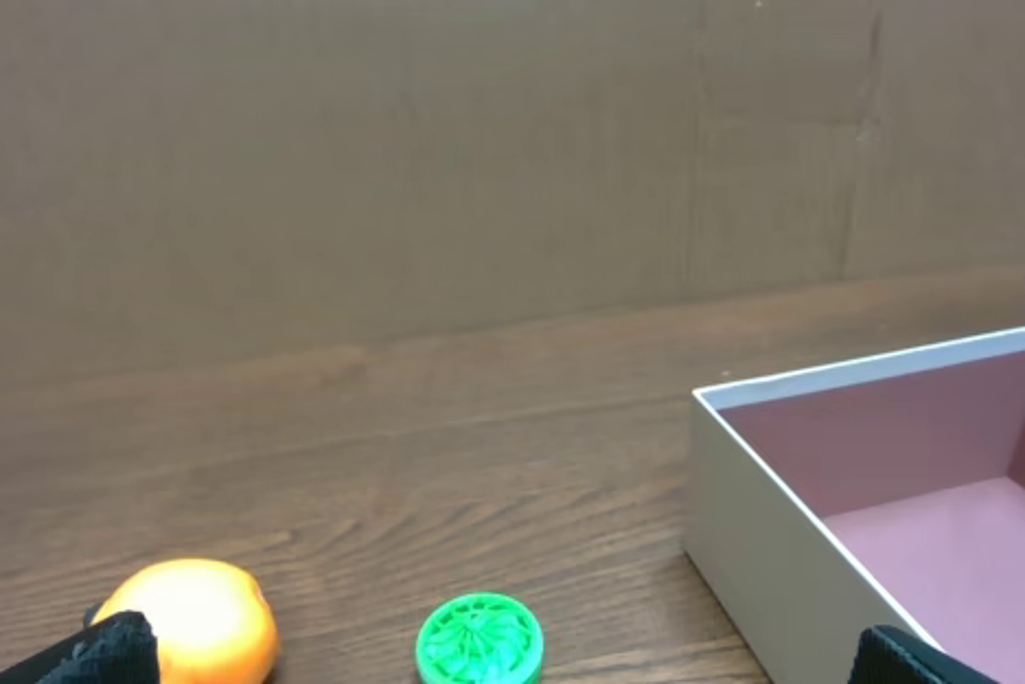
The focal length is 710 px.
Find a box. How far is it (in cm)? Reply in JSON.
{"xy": [951, 485], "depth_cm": 37.2}
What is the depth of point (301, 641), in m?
0.321
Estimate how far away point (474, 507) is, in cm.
39.6
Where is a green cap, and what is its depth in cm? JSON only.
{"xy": [478, 636], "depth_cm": 28.4}
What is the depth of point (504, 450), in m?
0.442
